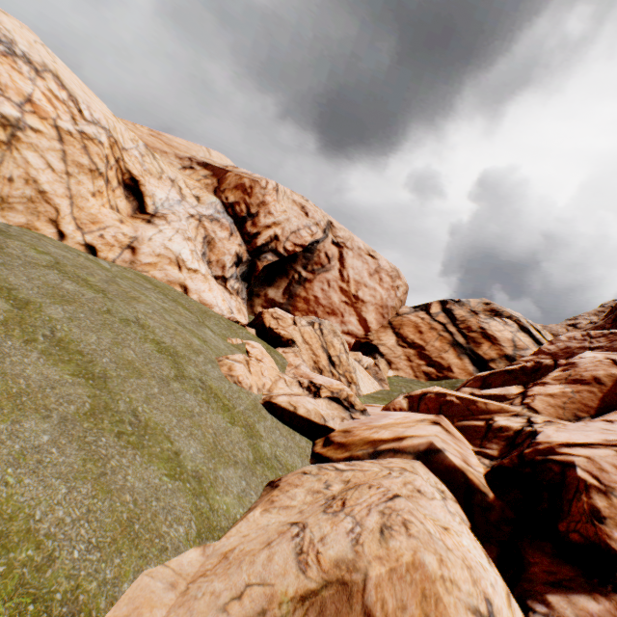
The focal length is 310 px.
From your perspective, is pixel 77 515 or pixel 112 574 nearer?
pixel 112 574

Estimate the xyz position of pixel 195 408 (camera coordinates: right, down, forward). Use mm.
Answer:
(-3348, 2949, 9117)

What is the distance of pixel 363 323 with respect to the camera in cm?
3688

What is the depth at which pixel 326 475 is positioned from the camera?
8.20 m

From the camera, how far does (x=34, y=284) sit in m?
9.68

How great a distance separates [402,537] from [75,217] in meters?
22.0

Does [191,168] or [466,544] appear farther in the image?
[191,168]

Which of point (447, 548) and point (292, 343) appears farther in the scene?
point (292, 343)

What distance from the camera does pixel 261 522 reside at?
21.6ft

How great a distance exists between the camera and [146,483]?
618cm

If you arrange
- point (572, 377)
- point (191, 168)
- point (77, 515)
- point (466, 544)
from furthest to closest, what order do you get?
point (191, 168) > point (572, 377) > point (466, 544) > point (77, 515)

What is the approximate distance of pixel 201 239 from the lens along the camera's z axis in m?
26.8

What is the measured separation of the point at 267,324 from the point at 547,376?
53.7 ft

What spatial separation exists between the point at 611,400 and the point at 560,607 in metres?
10.6

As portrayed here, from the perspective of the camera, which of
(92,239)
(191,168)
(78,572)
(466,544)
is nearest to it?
(78,572)

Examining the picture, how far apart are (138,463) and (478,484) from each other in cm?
882

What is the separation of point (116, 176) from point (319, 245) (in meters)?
21.0

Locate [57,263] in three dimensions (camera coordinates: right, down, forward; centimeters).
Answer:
(-990, -177, 1216)

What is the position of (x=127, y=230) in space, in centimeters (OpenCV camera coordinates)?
(-1215, -522, 2073)

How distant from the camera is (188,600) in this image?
450cm

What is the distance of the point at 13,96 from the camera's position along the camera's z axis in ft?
49.0

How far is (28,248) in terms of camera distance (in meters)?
12.0

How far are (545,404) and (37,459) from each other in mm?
16679
